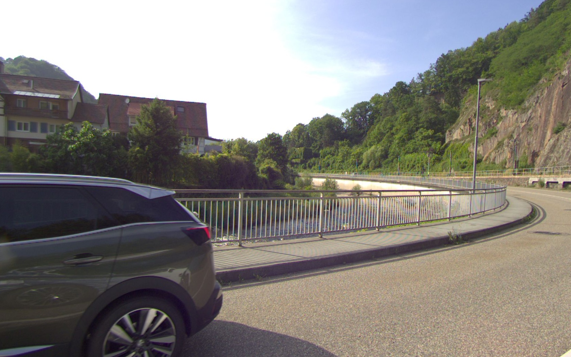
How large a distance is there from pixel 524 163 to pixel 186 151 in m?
66.3

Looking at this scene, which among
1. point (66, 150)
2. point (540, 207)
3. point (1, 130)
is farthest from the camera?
point (1, 130)

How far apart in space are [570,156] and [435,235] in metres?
63.4

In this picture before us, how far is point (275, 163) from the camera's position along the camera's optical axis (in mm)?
67934

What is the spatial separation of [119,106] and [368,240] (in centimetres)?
5762

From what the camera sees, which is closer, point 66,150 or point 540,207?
point 540,207

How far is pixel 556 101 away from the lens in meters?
66.0

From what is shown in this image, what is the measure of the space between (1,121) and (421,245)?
162ft

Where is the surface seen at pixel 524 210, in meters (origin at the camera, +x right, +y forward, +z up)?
(12.47, 18.11, -1.63)

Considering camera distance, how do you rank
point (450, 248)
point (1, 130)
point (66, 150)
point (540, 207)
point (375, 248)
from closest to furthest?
point (375, 248), point (450, 248), point (540, 207), point (66, 150), point (1, 130)

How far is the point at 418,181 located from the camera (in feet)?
252

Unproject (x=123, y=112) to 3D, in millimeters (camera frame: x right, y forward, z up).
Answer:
(-26728, 55667, 10408)

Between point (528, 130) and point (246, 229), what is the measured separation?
86.1m

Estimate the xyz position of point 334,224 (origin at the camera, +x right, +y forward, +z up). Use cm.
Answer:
(133, 925, -120)

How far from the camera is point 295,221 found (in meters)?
8.47

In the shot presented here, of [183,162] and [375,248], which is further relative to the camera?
[183,162]

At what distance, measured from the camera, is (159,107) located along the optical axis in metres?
41.9

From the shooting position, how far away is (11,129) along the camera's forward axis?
4081 cm

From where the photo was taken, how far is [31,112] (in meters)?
40.5

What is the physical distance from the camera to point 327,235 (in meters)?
9.02

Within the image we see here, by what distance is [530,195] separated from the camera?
33.1 meters

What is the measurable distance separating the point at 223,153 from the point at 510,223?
39.5 m
